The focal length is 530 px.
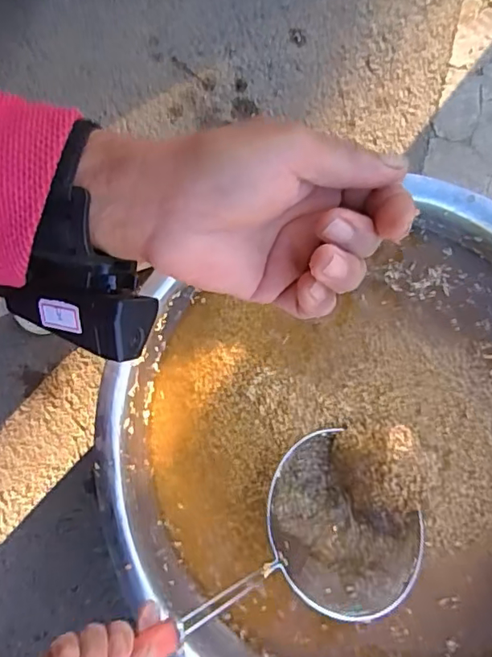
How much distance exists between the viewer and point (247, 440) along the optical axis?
2.070ft

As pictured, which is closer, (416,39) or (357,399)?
(357,399)

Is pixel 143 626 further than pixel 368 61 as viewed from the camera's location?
No

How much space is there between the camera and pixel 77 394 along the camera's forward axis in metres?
0.723

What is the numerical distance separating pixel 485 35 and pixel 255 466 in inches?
26.71

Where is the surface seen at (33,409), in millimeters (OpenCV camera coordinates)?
(-277, 97, 722)

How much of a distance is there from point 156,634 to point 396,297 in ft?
1.324

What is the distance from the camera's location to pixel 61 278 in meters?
0.254

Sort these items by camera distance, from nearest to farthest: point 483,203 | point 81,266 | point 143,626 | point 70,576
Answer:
point 81,266, point 143,626, point 483,203, point 70,576

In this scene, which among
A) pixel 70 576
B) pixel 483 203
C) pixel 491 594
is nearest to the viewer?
pixel 483 203

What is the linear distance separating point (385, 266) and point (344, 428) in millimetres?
189

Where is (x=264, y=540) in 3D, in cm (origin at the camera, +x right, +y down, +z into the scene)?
(1.9, 22.1, 63.7)

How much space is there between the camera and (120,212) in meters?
0.217

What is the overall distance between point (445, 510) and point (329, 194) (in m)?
0.497

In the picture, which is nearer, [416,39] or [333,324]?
[333,324]

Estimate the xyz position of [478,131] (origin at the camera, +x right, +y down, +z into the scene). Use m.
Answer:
(0.335, -0.285, 0.732)

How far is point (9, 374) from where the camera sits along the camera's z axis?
723 mm

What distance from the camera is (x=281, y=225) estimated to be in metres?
0.253

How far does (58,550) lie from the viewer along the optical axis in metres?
0.728

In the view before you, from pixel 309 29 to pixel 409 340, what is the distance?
1.596 ft

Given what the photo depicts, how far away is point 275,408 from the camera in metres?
0.628

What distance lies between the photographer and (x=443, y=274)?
0.627m

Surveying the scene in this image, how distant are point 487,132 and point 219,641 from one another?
2.316ft
